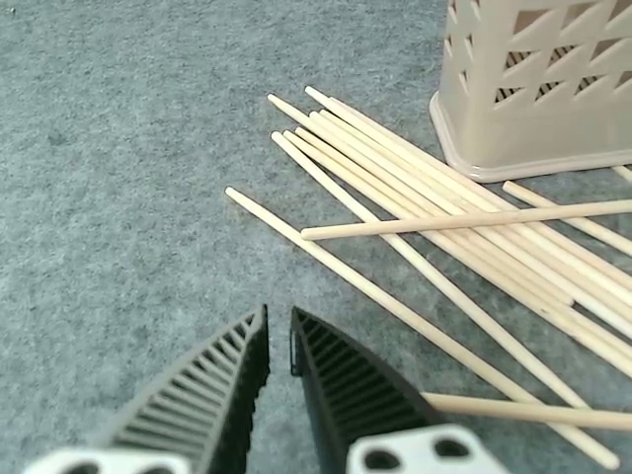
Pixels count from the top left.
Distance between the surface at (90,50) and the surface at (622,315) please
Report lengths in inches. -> 13
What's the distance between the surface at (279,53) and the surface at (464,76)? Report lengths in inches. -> 5
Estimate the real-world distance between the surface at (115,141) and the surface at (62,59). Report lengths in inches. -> 4
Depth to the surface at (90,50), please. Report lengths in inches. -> 12
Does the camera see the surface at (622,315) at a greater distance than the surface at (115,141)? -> Nope.
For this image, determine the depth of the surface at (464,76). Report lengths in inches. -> 7
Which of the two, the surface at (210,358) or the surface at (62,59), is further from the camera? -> surface at (62,59)
